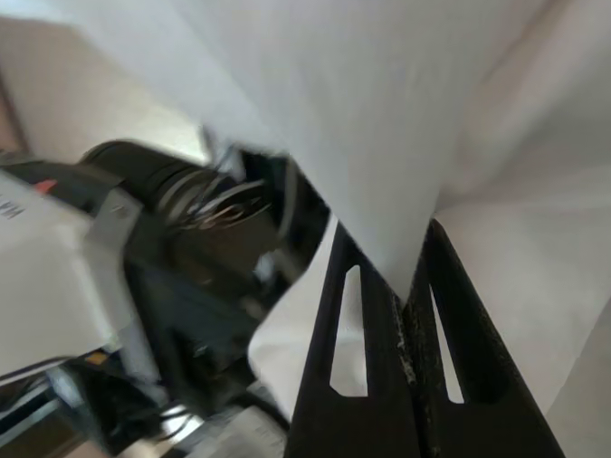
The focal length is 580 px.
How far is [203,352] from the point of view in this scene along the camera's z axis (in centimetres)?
39.8

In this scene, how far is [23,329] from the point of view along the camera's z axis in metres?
0.47

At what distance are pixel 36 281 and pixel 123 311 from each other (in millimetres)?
80

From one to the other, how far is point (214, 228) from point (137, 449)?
277mm

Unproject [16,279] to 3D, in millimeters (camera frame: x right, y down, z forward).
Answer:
(-219, 39, 464)

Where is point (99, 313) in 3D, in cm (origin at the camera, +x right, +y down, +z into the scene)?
(-17.3, 7.1, 50.6)

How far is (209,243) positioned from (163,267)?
0.04 m

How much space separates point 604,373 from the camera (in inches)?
39.13

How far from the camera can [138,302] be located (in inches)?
16.86

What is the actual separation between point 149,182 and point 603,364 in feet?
2.77

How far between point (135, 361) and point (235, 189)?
159mm

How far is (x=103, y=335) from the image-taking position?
518 mm

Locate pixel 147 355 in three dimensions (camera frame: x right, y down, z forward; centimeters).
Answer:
(-11.7, 9.4, 44.4)

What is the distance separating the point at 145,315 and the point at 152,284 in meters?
0.04

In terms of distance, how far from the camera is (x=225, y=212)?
1.487 feet

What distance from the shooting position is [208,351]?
1.278 feet

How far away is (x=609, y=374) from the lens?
987 millimetres

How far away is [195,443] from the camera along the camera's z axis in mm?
311
